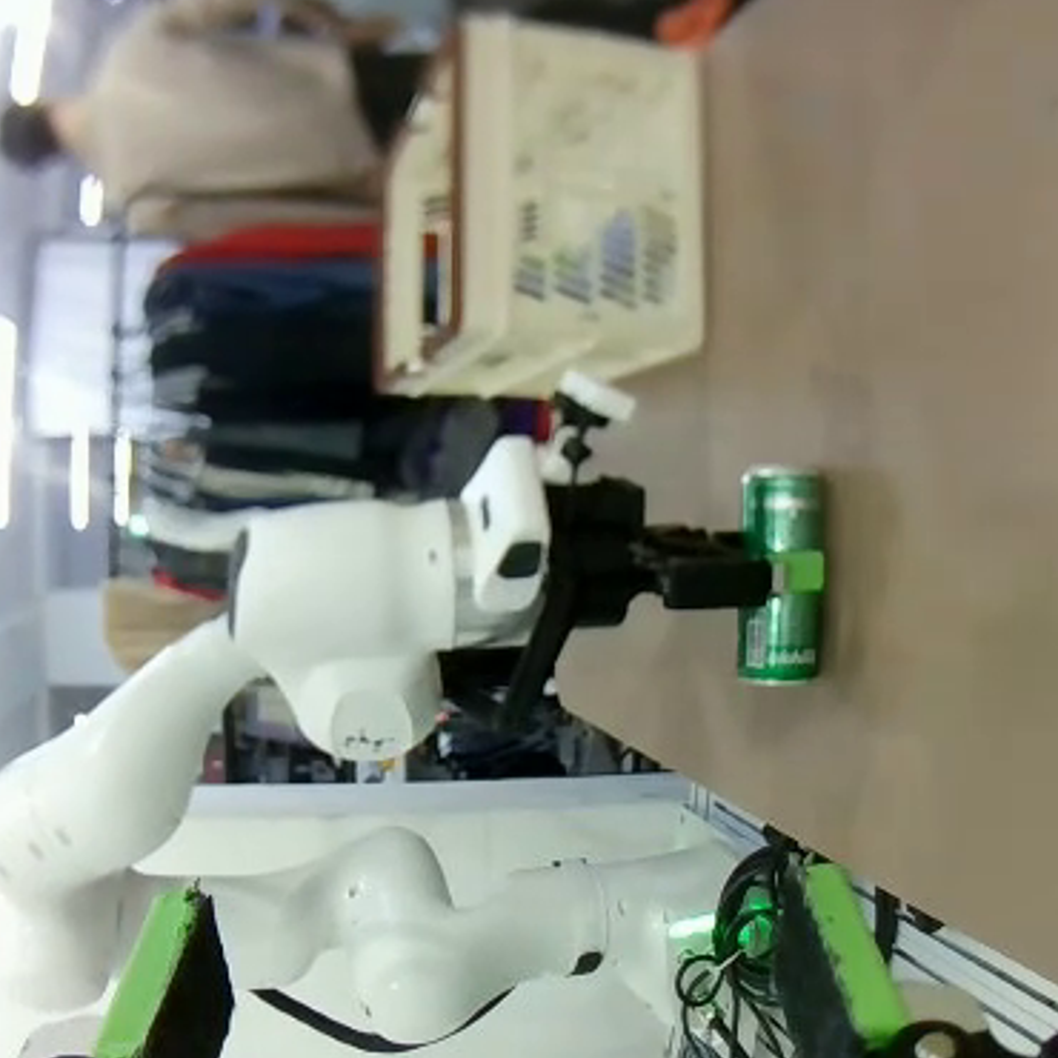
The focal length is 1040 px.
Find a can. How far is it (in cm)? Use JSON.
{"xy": [784, 613], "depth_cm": 60.7}
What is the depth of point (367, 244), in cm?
183.4
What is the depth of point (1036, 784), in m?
0.432
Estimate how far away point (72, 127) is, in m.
1.969
